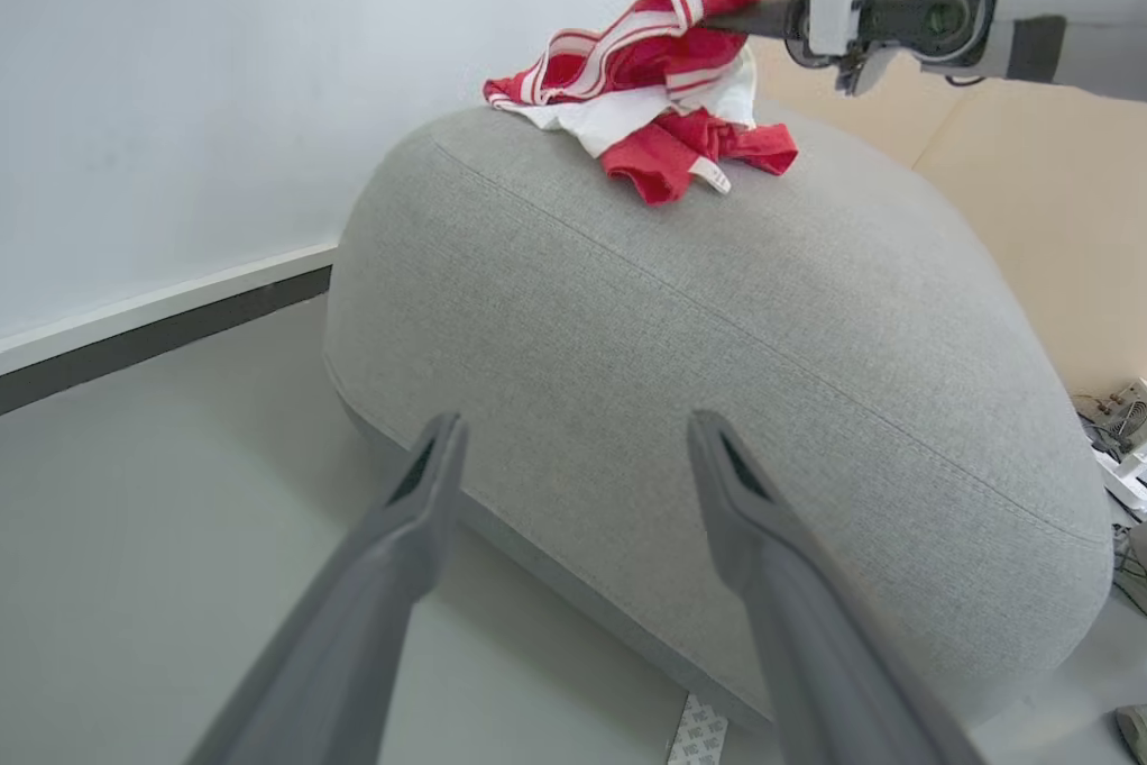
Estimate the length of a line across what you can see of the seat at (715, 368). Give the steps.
Actual size ~ 51.1 cm
Endpoints: (402, 140), (1084, 637)
Size in the image = sqrt((1084 - 402)**2 + (637 - 140)**2) = 844 px
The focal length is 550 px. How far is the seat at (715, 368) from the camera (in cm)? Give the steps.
Distance from the camera = focal length * actual size / size in the image = 550 * 51.1 / 844 = 33.3 cm
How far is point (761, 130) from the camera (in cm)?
41.0
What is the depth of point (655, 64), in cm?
36.5
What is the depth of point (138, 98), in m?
0.405
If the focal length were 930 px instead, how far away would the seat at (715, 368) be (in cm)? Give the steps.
Distance from the camera = focal length * actual size / size in the image = 930 * 51.1 / 844 = 56.3 cm
